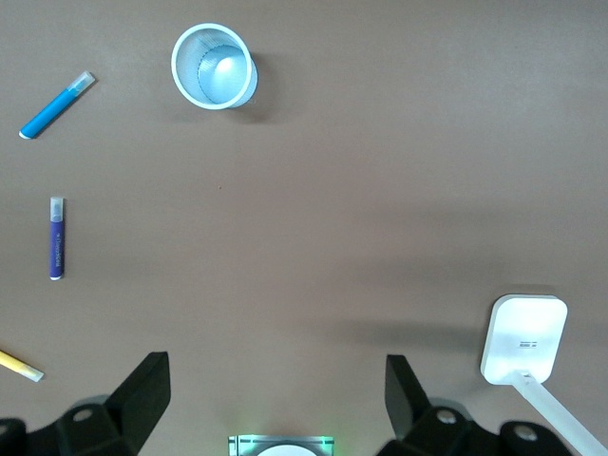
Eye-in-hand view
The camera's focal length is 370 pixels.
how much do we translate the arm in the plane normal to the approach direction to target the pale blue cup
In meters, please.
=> left: 0.111 meters, up: 0.237 meters
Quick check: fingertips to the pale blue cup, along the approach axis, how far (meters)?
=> 0.354 meters
